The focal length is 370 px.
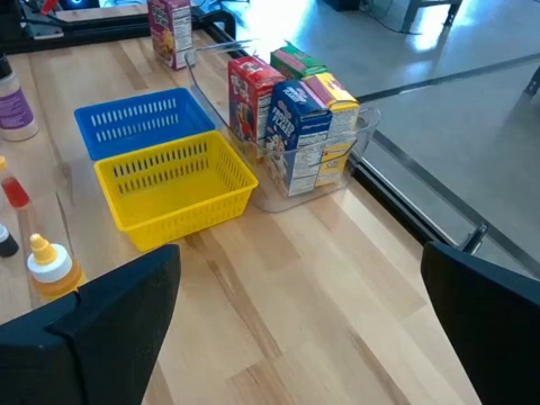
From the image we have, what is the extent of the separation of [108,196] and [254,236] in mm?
163

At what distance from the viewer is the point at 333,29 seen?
3.150m

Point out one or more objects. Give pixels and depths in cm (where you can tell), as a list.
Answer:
- yellow tray (176, 187): 46.6 cm
- clear tub (351, 158)
- blue tray (143, 122): 52.1 cm

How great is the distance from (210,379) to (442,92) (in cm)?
268.2

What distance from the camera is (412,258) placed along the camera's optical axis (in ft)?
1.385

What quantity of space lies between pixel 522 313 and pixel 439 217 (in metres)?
1.748

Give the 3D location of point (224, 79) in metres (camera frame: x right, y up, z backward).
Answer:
(-0.083, 0.226, -0.670)

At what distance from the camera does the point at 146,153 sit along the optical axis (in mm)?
430

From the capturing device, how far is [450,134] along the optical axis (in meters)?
2.159

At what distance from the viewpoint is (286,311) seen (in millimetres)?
365

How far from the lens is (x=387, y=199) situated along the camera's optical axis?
0.473m

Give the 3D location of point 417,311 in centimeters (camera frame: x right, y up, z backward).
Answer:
(15.4, -11.2, -37.6)

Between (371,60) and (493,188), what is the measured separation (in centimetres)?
143.2

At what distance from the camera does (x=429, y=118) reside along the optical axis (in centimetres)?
226.2

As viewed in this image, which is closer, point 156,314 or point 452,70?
point 156,314

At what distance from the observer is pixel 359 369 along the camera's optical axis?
33.0 cm

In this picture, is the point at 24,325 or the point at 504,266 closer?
the point at 24,325

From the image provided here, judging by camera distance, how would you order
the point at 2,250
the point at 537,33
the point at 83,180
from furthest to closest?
the point at 537,33 → the point at 83,180 → the point at 2,250
